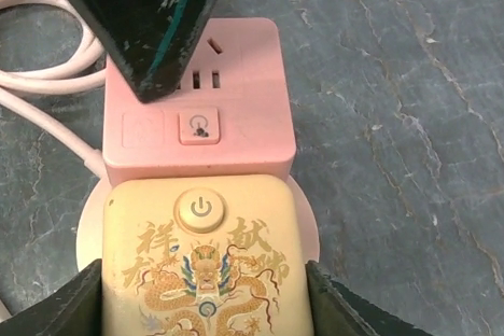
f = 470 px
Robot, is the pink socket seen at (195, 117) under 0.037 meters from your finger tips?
No.

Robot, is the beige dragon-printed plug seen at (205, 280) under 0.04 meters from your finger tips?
Yes.

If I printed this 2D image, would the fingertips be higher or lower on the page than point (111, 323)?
Higher.

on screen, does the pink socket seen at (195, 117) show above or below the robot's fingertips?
Above.

